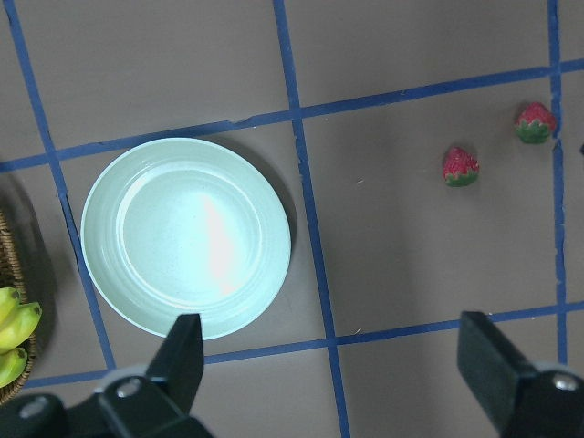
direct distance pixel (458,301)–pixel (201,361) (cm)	36
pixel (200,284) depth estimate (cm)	43
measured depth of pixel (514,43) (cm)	38
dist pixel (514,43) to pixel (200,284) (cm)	37
